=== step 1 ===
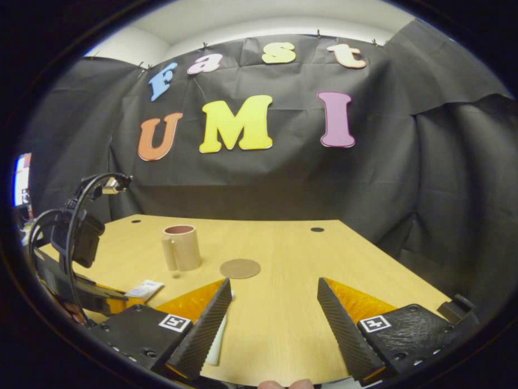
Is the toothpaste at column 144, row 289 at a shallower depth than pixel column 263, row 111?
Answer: yes
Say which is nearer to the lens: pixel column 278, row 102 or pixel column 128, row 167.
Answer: pixel column 278, row 102
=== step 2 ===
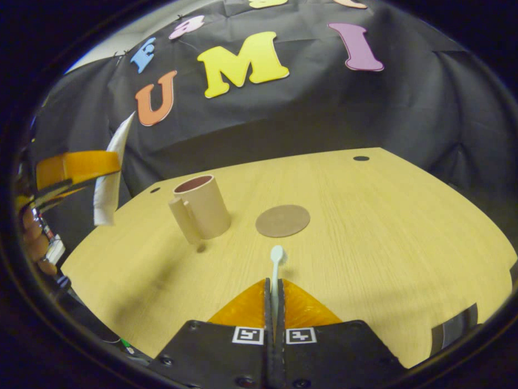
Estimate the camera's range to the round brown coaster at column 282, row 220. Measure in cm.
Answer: approx. 29.0 centimetres
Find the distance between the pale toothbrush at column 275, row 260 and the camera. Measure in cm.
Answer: approx. 15.1 centimetres
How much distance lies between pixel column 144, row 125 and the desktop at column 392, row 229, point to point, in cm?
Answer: approx. 112.0 centimetres
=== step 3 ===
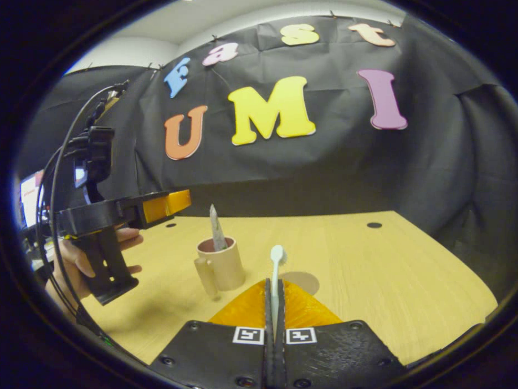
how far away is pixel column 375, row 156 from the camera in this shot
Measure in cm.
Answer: approx. 53.7 centimetres
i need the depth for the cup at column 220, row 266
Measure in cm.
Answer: approx. 26.6 centimetres
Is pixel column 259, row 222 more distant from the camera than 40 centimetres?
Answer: yes
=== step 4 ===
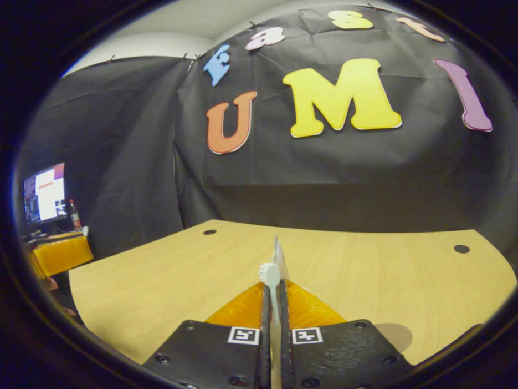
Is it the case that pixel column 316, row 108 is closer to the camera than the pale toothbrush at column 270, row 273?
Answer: no
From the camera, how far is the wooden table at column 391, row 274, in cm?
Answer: approx. 24.1 centimetres
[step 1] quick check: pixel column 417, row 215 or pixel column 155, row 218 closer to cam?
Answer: pixel column 417, row 215
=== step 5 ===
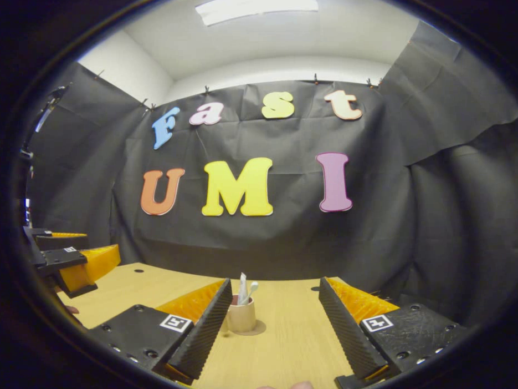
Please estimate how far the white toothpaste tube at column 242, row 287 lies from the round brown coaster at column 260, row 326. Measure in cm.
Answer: approx. 15.8 centimetres
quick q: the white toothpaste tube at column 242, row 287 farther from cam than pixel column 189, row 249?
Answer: no
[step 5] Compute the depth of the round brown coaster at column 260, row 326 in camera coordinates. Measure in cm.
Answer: approx. 34.2 centimetres
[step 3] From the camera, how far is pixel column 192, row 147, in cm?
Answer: approx. 84.5 centimetres
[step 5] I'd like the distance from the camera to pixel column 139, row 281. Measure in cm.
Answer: approx. 57.4 centimetres
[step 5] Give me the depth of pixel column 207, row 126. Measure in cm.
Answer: approx. 105.0 centimetres
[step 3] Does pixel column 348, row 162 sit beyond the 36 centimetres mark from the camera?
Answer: yes
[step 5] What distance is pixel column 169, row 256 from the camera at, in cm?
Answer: approx. 82.6 centimetres
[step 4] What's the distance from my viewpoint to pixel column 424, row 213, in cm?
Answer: approx. 34.4 centimetres
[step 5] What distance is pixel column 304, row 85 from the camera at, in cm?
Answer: approx. 103.7 centimetres
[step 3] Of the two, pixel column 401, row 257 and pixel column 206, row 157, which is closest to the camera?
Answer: pixel column 401, row 257
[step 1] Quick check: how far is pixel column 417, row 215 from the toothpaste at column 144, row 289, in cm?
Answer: approx. 103.1 centimetres
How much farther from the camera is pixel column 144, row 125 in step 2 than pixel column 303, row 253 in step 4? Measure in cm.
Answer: 34.5 centimetres
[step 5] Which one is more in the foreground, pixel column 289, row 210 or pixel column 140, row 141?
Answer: pixel column 289, row 210
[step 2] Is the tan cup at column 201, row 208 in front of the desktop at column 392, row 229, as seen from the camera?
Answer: no
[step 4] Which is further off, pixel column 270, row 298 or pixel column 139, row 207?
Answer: pixel column 139, row 207
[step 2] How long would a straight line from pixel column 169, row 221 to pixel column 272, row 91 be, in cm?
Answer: approx. 59.2 centimetres
